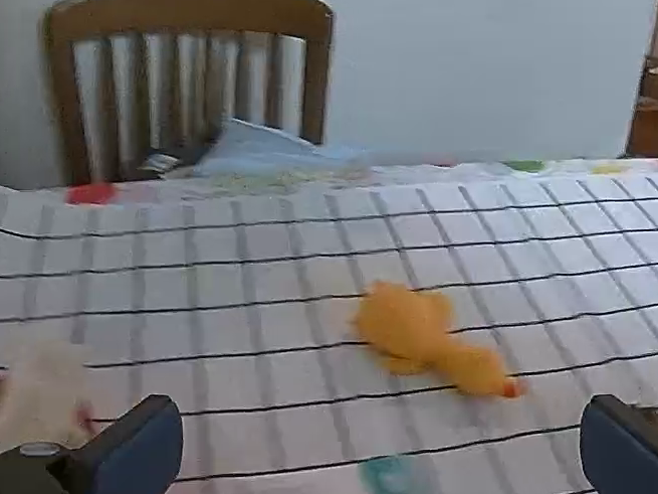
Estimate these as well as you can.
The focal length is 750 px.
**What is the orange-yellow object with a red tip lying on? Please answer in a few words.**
A white checked cloth

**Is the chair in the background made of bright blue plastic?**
No, the chair is brown and appears to be wooden.

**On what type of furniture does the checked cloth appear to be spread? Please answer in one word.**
Table

**the toy near 426,337, width
(Unit: mm) No need to be exact. Use a full sentence.**
A grasp on the toy near 426,337 requires a jaw opening of about 46 mm.

**I'd like the real length of the toy near 426,337, please. (Unit: mm) No need to be exact. Use a full sentence.**
The longest side of the toy near 426,337 is approximately 95 mm.

